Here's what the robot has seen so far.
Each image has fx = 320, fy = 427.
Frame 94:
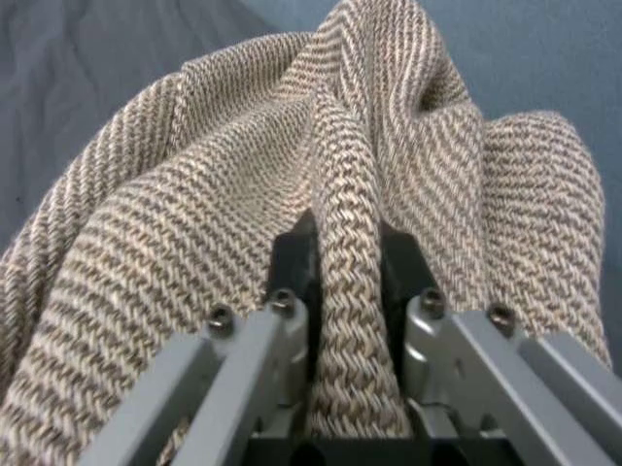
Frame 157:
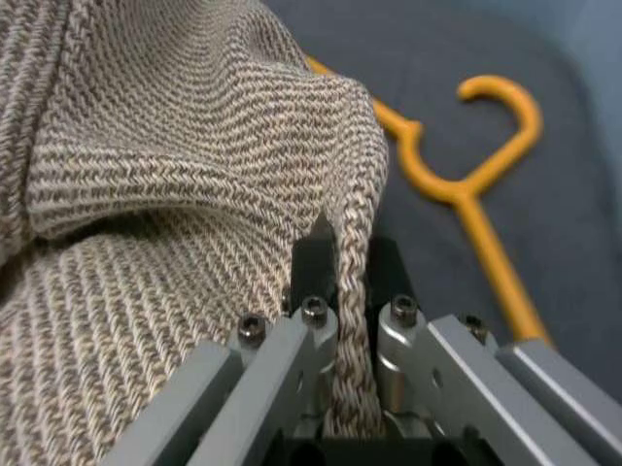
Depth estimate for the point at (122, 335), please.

4.7 inches

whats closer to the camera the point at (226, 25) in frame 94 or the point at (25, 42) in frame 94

the point at (25, 42) in frame 94

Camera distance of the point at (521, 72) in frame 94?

11.0 inches

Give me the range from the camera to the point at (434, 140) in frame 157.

10.0 inches

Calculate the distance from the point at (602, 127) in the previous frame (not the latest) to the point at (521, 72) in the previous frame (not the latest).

2.9 inches

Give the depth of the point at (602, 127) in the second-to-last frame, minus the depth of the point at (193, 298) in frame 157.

5.3 inches

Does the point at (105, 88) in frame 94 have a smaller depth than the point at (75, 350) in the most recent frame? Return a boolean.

false

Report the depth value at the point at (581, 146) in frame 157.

10.3 inches

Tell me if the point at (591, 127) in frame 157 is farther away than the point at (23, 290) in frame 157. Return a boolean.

true

